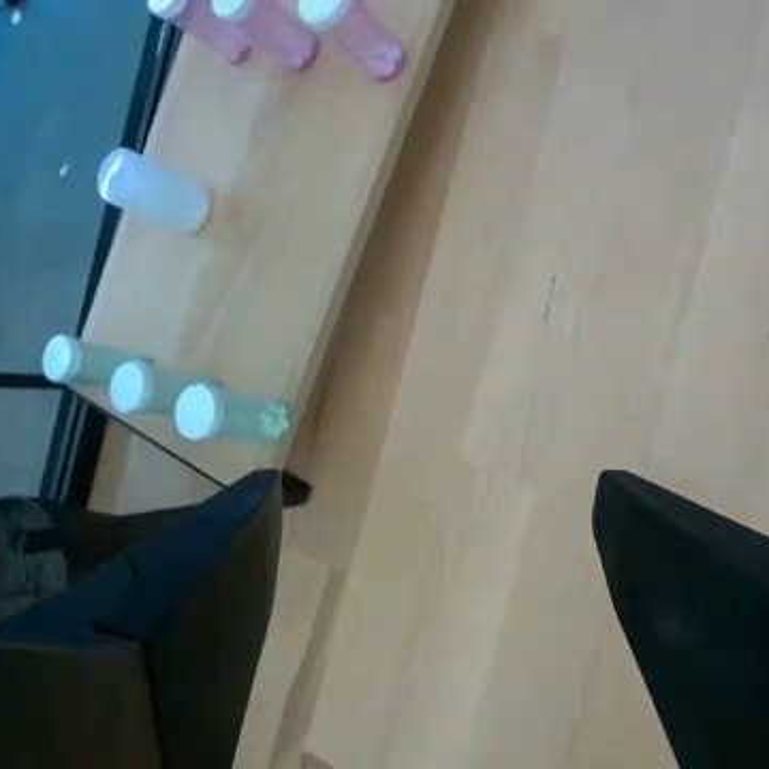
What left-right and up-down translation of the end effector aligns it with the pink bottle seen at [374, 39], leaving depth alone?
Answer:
Left 1.1 cm; up 10.5 cm
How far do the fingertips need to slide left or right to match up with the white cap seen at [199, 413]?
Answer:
Left 9.4 cm
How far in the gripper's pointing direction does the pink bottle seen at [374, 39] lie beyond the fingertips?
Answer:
29.8 cm
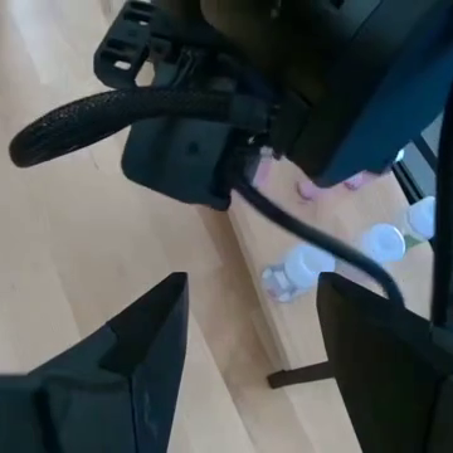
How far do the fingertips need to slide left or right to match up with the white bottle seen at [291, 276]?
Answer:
Right 4.7 cm
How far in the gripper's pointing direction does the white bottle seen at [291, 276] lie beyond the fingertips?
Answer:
17.1 cm
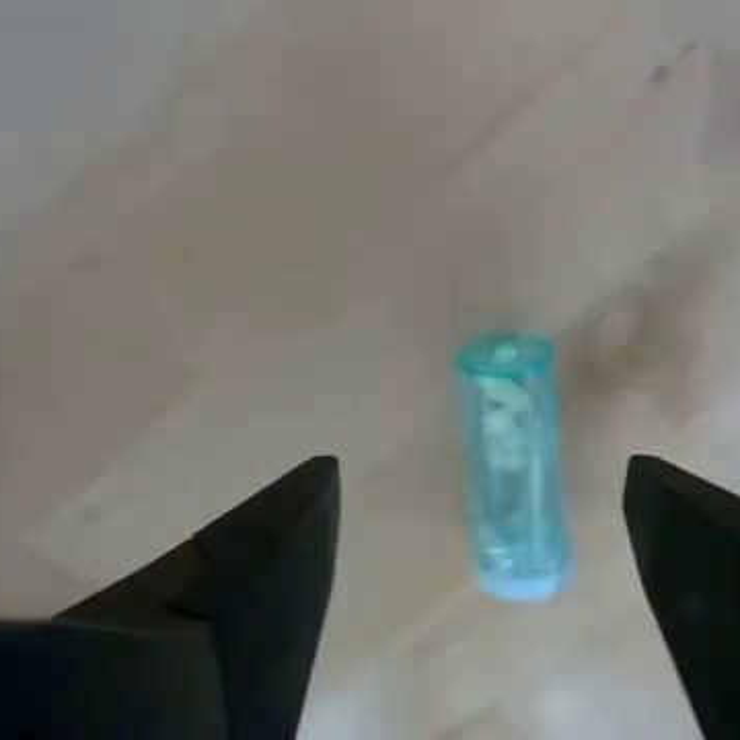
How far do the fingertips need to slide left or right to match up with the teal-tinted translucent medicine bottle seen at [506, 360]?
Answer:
Right 1.1 cm
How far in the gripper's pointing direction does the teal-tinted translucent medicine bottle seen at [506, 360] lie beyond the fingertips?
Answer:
5.5 cm
